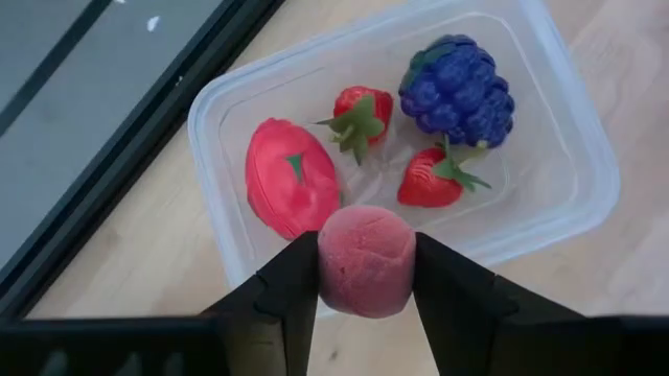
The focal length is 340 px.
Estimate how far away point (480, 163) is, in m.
0.193
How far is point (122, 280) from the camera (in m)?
0.215
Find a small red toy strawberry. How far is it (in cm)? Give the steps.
Location: (359, 123)
Edge pixels: (339, 145), (380, 90)
Size in pixels = sqrt((380 - 339)**2 + (145 - 90)**2) = 69 px
True size ~ 3.6 cm
Depth = focal length * true size / size in pixels = 340 * 3.6 / 69 = 17.7 cm
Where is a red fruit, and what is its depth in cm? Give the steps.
Location: (291, 175)
Edge pixels: (255, 211), (321, 145)
Size in pixels = sqrt((321 - 255)**2 + (211 - 145)**2) = 93 px
True size ~ 4.6 cm
Depth = focal length * true size / size in pixels = 340 * 4.6 / 93 = 16.8 cm
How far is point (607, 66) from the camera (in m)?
0.191
